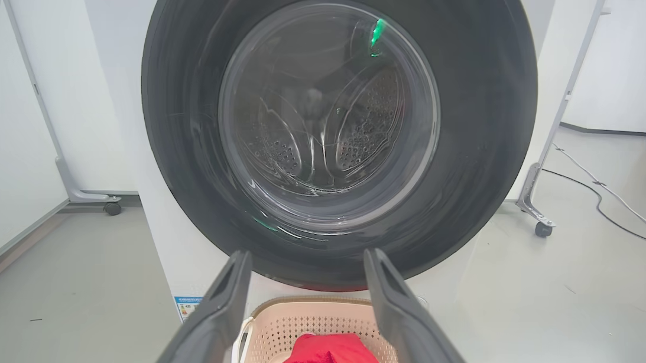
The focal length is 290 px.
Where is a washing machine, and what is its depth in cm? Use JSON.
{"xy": [325, 117], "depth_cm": 41.9}
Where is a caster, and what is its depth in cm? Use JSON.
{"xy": [543, 229], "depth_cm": 95.9}
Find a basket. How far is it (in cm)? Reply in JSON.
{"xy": [288, 317], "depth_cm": 52.4}
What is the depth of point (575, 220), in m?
1.050
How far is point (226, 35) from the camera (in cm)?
33.2
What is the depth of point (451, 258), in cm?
49.3
